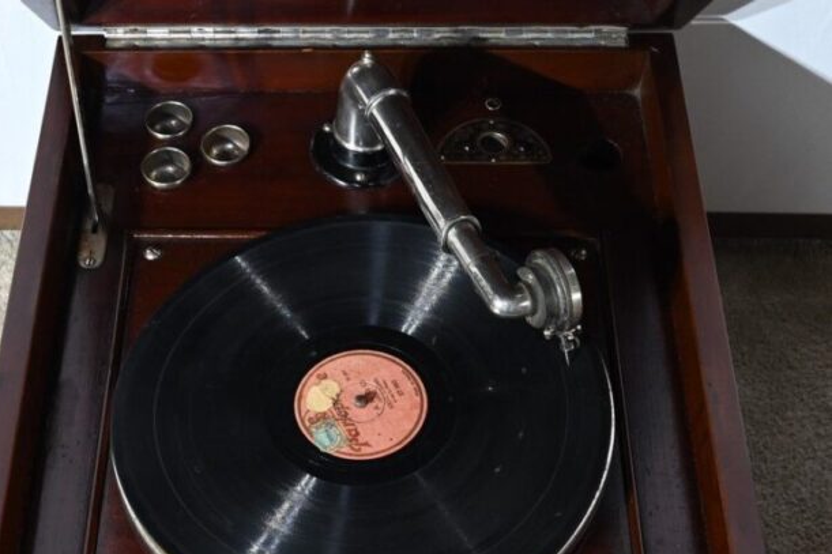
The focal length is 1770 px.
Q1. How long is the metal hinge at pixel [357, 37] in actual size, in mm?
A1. approximately 382mm

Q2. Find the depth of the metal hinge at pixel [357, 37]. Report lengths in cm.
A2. approximately 122.8cm

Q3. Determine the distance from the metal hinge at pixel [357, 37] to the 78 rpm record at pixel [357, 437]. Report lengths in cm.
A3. approximately 30.6cm

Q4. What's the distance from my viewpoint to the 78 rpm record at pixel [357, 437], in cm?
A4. approximately 109.1cm

